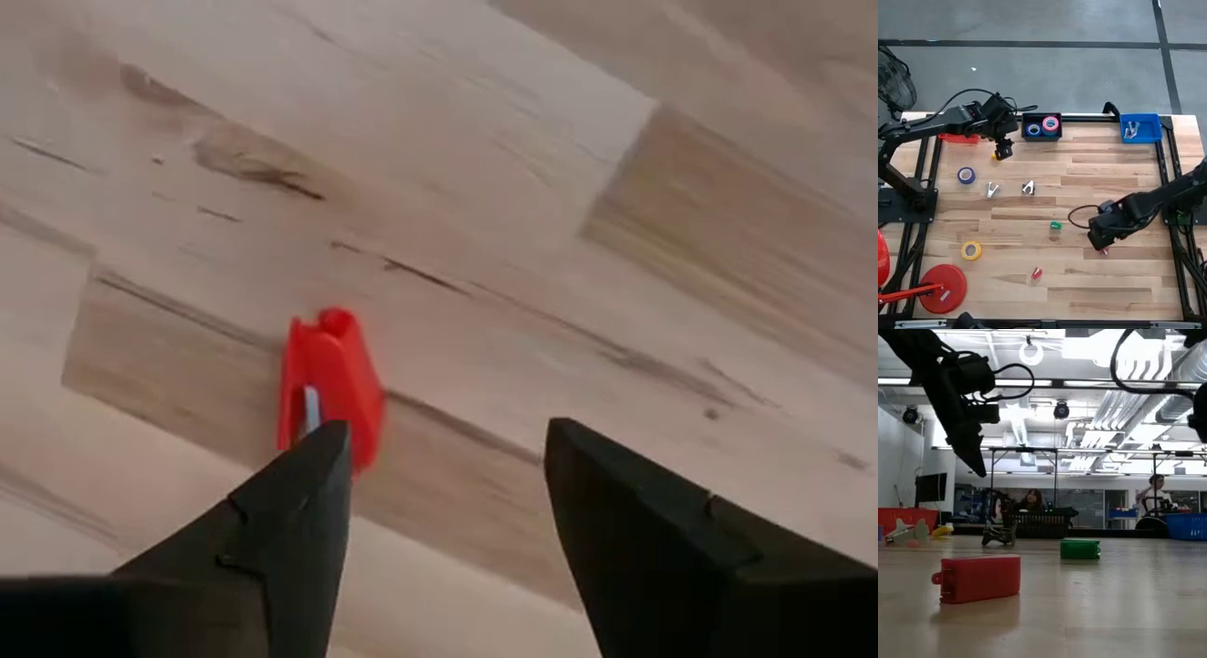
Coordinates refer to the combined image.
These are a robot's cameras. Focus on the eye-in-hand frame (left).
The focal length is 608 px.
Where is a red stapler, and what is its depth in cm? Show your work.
Position in the image: (331, 388)
Opposite edges: (280, 388), (383, 392)
Apparent size = sqrt((383 - 280)^2 + (392 - 388)^2) = 103 px
True size ≈ 2.6 cm
Depth = focal length * true size / apparent size = 608 * 2.6 / 103 = 15.3 cm
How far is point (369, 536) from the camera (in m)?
0.18
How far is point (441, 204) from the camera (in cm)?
14.0
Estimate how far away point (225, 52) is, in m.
0.13
